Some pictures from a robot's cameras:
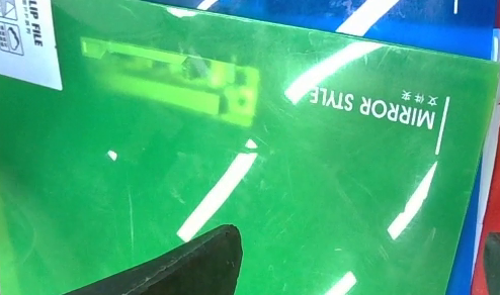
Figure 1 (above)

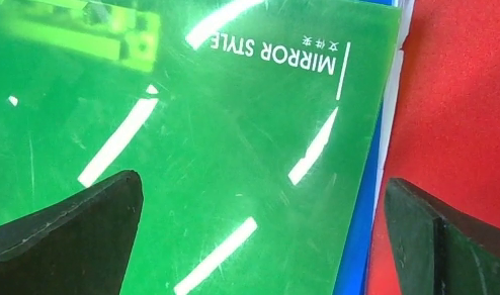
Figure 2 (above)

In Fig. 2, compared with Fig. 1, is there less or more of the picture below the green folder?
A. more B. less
A
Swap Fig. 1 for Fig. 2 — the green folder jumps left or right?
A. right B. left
B
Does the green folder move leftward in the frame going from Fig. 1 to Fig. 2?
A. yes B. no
A
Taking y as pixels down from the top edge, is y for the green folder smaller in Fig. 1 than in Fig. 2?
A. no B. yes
A
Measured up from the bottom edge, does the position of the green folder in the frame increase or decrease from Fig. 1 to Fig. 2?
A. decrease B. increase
B
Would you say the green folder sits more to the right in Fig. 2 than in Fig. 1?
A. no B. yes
A
